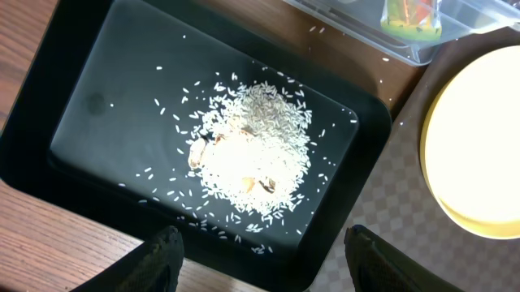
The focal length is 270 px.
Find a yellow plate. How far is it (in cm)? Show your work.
Pixel: (470, 135)
Endpoints: (470, 64), (470, 231)
Apparent size = 231 - 64 = 167 px
True size ~ 17.0 cm
Depth = focal length * true size / apparent size = 270 * 17.0 / 167 = 27.5 cm
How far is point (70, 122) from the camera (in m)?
0.232
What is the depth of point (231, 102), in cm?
24.1
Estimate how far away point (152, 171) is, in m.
0.242
